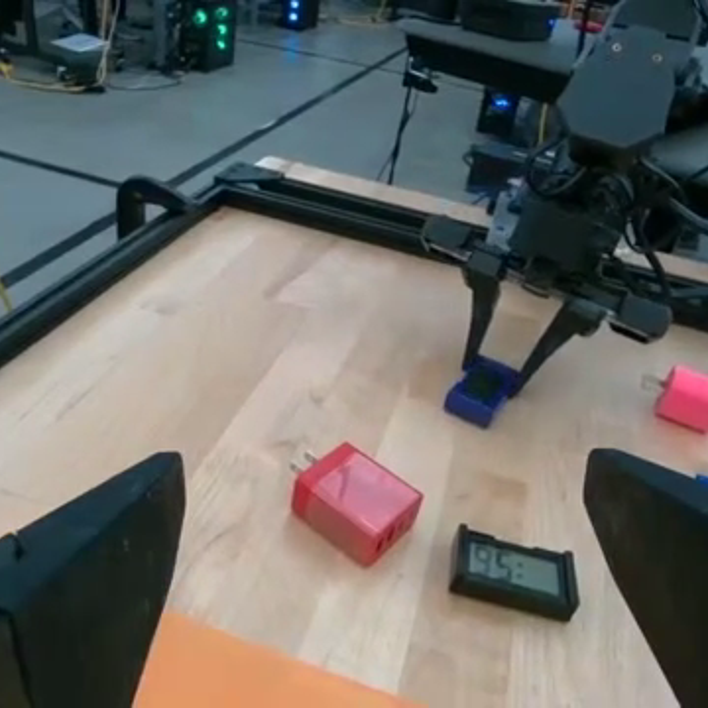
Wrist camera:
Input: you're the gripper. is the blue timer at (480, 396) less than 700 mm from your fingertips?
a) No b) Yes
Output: b)
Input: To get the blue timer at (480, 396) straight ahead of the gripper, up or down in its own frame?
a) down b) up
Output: a)
